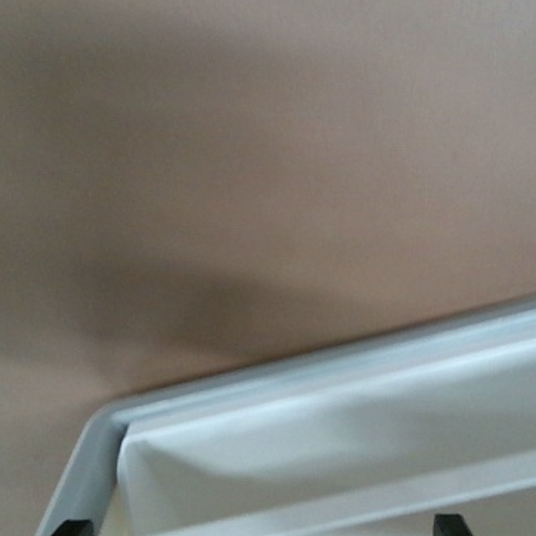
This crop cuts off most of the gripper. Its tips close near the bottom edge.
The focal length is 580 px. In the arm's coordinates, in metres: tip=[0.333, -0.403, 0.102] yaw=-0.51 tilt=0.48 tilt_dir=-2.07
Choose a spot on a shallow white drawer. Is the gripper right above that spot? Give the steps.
Shallow white drawer: at (447, 440)
Going straight down, the gripper lands at: (276, 323)
Gap right in the picture: about 0.074 m
Gap up in the picture: about -0.044 m
Picture right, in the arm's axes = (cos(yaw), sin(yaw)) = (cos(-0.51), sin(-0.51)) = (0.873, -0.488)
Picture up, in the arm's axes = (-sin(yaw), cos(yaw)) = (0.488, 0.873)
Move = gap right * picture right + gap up * picture up = 0.074 * (0.873, -0.488) + (-0.044) * (0.488, 0.873) = (0.043, -0.075) m
Target = tip + move = (0.333, -0.403) + (0.043, -0.075) = (0.376, -0.478) m
Distance to move = sqrt(0.043^2 + (-0.075)^2) = 0.086 m
Lined up (within 0.02 m)? 0.086 >= 0.02, so no
